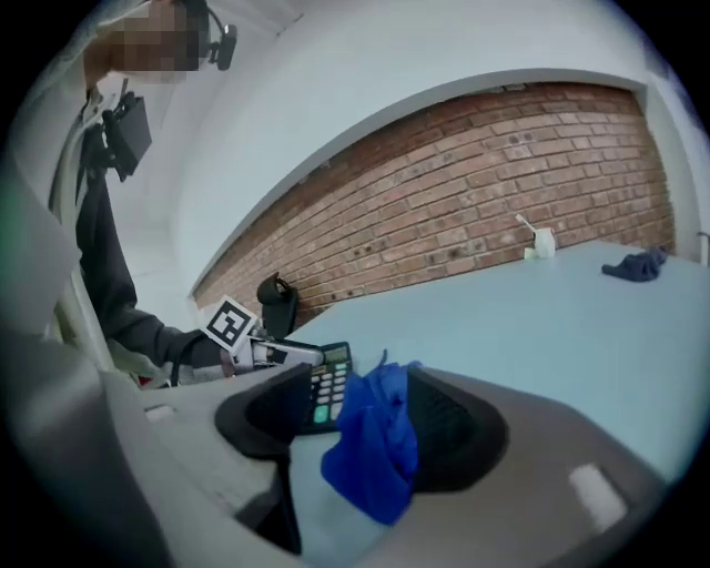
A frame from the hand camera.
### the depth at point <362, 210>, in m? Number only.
0.715

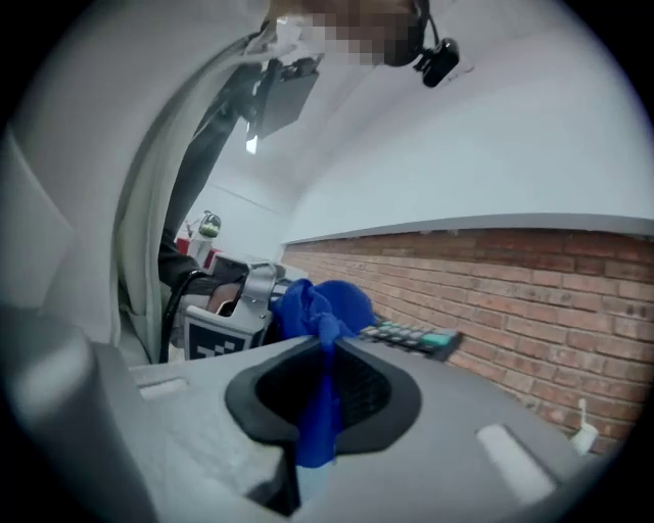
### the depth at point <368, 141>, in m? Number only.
1.402

